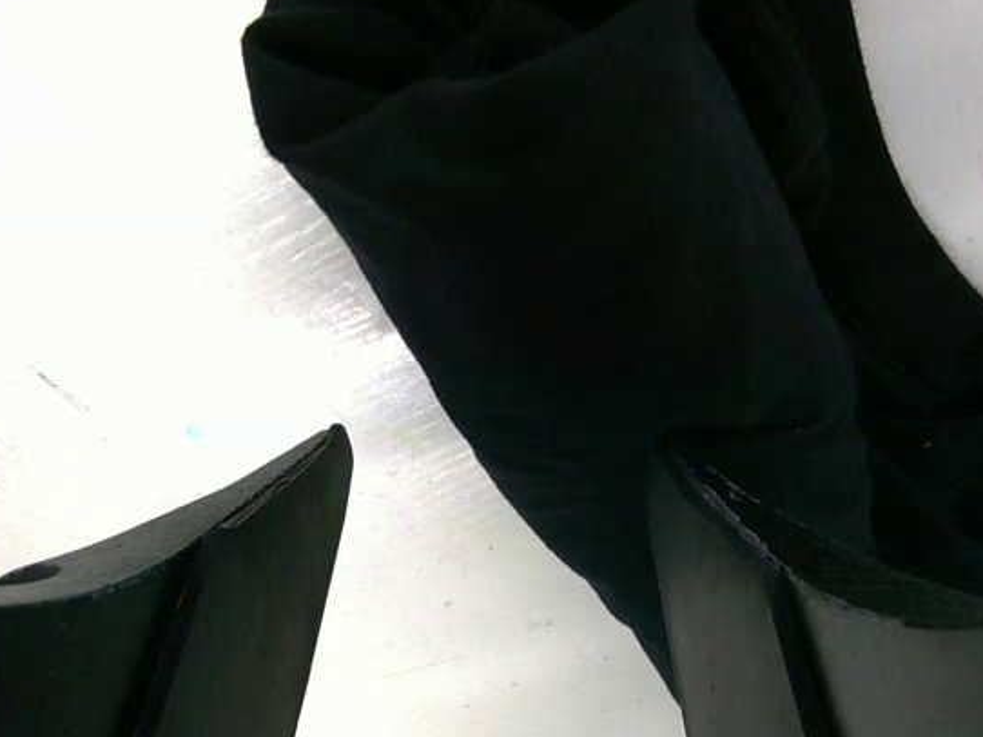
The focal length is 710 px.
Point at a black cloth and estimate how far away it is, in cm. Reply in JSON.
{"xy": [590, 147], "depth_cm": 11.8}
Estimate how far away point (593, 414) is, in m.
0.138
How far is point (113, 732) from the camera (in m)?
0.068
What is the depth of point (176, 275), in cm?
16.0
